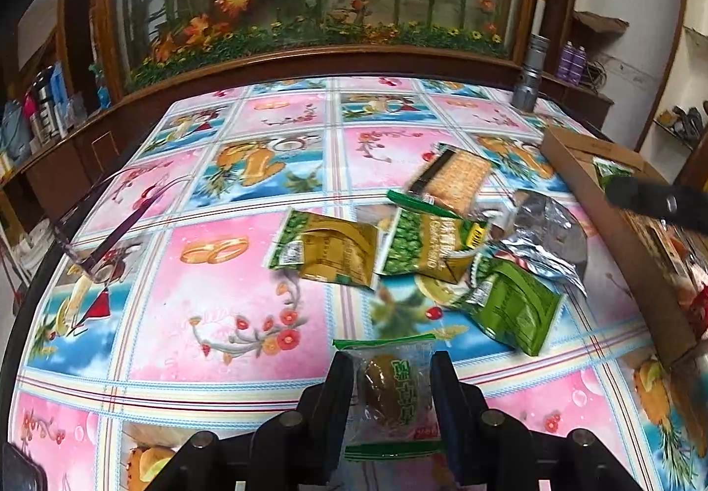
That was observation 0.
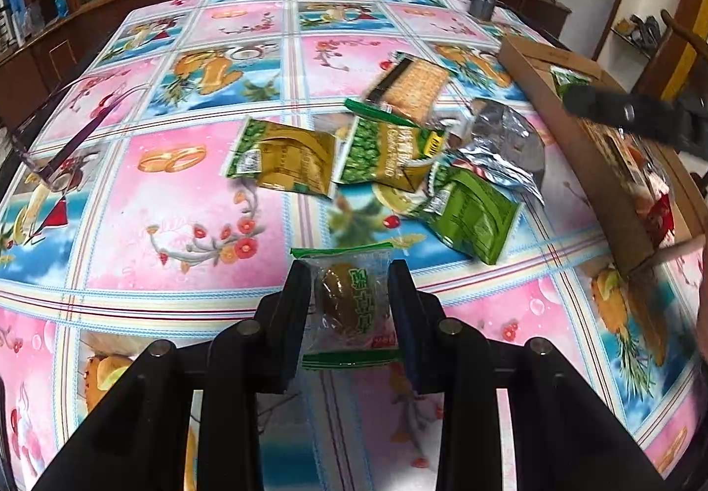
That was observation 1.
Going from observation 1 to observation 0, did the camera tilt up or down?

up

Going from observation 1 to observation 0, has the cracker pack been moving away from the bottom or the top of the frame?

the top

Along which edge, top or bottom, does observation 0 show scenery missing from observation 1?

top

